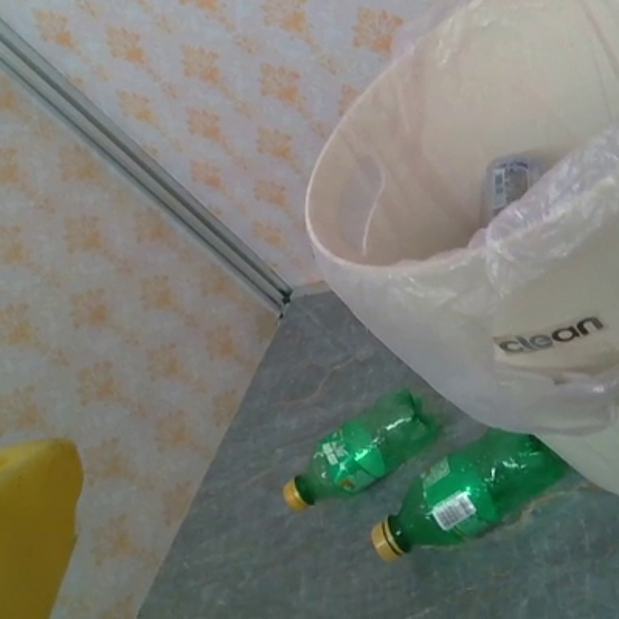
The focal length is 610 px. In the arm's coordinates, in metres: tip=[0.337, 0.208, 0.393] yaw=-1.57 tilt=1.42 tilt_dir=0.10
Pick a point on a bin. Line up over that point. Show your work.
Bin: pixel (582, 231)
Where the gripper would land: below the picture
Error right in the picture ~ 0.033 m
Error up in the picture ~ 0.115 m
Picture right, in the arm's axes = (cos(yaw), sin(yaw)) = (cos(-1.57), sin(-1.57)) = (0.001, -1.000)
Picture up, in the arm's axes = (-sin(yaw), cos(yaw)) = (1.000, 0.001)
Move = error right * picture right + error up * picture up = 0.033 * (0.001, -1.000) + 0.115 * (1.000, 0.001) = (0.115, -0.033) m
New position = tip + move = (0.337, 0.208) + (0.115, -0.033) = (0.452, 0.175) m
Length of the move = sqrt(0.115**2 + (-0.033)**2) = 0.120 m
Lined up to begin with (within 0.02 m)? 0.120 >= 0.02, so no
